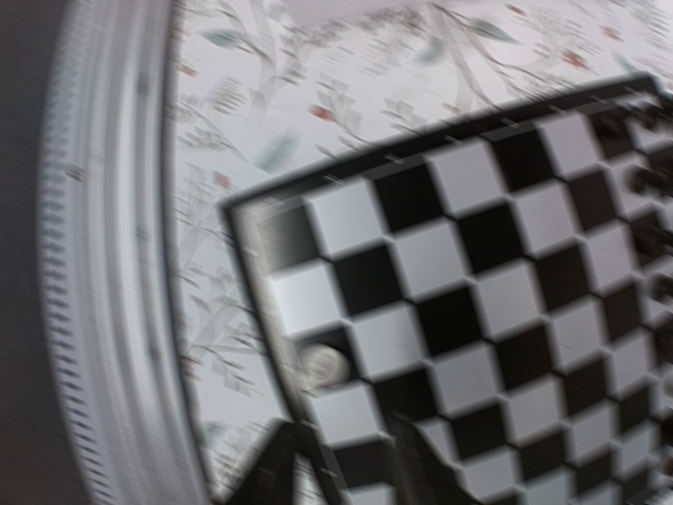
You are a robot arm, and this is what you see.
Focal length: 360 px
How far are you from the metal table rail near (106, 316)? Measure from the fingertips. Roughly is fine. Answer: My estimate: 199mm.
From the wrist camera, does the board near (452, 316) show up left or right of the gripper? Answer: Right.
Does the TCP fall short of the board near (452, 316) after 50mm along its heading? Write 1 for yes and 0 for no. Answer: 1
